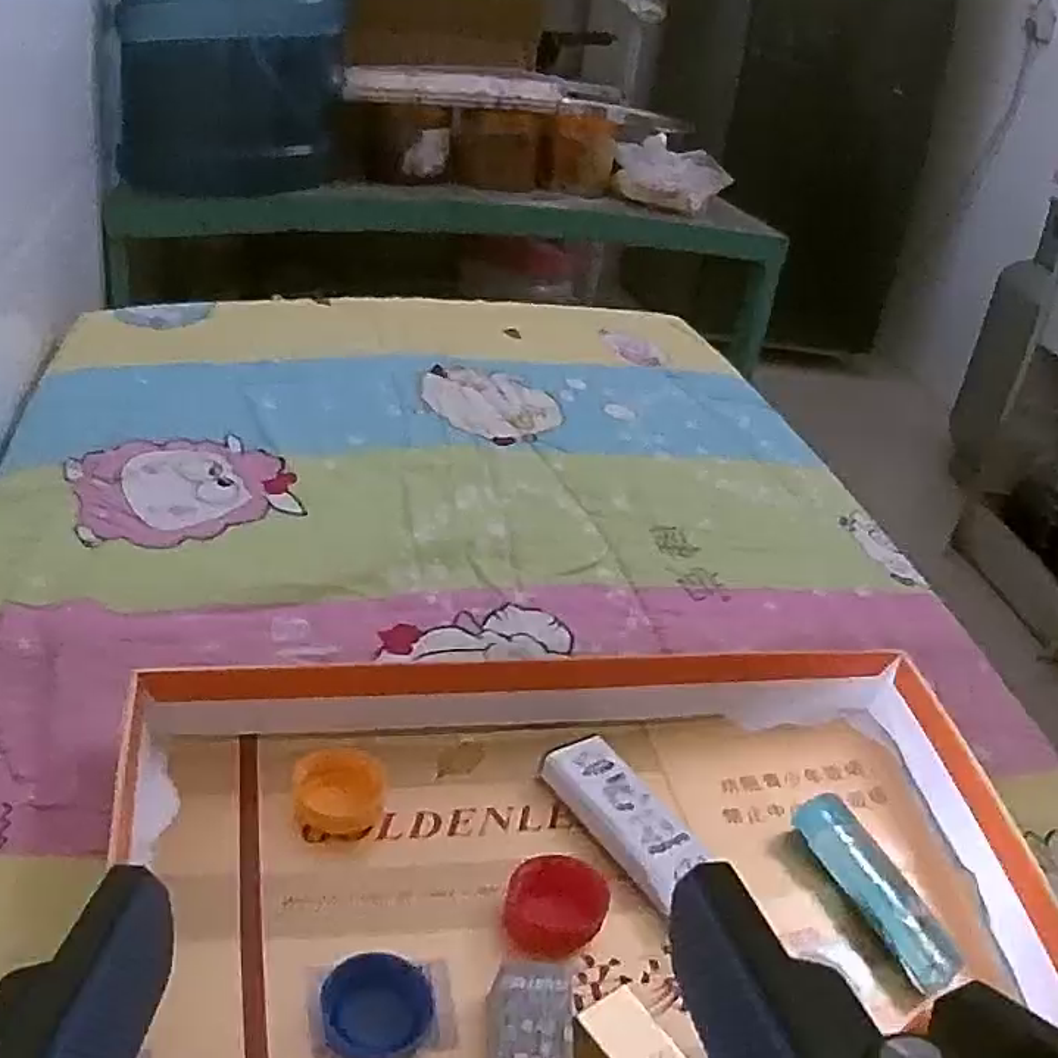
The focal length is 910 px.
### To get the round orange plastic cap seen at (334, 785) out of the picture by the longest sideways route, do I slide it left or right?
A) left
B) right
B)

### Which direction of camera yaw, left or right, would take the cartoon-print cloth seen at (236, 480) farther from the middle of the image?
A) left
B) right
B)

